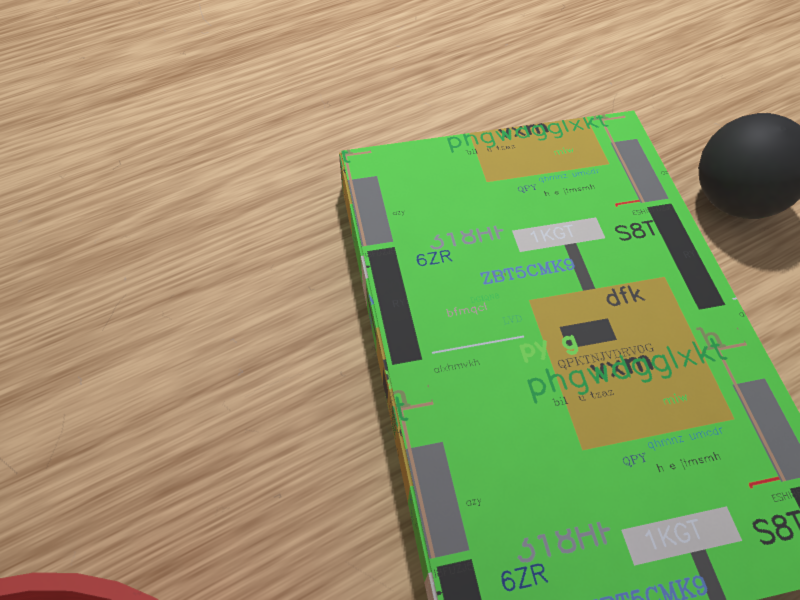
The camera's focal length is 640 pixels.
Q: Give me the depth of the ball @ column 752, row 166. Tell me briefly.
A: Roughly 9.7 inches from the viewpoint.
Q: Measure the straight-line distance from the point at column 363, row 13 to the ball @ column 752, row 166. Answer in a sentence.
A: The distance is about 8.3 inches.
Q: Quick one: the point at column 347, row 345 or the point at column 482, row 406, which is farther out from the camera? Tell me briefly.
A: Looks like the point at column 347, row 345.
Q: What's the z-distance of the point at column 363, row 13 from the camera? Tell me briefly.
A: Estimated at 13.5 inches.
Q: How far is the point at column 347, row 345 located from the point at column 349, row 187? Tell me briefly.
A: Roughly 2.5 inches in a straight line.
